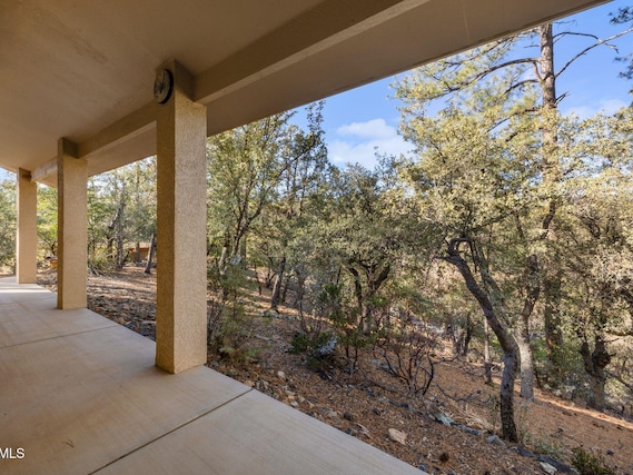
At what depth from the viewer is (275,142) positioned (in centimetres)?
612

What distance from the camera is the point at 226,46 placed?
166 centimetres

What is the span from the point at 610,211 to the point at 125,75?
796 centimetres

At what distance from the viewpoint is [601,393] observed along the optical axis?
771 cm

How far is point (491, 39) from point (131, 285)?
782 cm

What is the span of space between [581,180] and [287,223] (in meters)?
5.86

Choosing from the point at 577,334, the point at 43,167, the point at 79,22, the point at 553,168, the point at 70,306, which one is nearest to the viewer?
the point at 79,22

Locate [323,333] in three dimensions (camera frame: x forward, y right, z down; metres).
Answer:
(3.85, 0.08, 1.44)

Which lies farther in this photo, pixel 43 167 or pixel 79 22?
pixel 43 167

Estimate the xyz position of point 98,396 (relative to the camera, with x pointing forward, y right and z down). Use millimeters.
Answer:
(1561, -1418, 1030)

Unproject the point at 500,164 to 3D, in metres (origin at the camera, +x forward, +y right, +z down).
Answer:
(4.62, 3.12, -1.26)

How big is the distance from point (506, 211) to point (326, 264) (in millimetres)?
3230

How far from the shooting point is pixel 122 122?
2.53 meters

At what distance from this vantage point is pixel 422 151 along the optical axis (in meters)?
5.38

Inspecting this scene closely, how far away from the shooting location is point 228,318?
2758 millimetres

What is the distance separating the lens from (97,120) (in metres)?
2.64

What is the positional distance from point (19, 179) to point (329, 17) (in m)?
6.72

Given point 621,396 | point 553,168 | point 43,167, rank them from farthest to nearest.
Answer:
point 621,396 → point 553,168 → point 43,167

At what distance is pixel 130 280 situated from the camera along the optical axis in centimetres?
710

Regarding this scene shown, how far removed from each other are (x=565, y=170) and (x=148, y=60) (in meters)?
6.62

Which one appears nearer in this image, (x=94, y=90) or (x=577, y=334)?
(x=94, y=90)

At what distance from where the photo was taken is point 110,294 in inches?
183
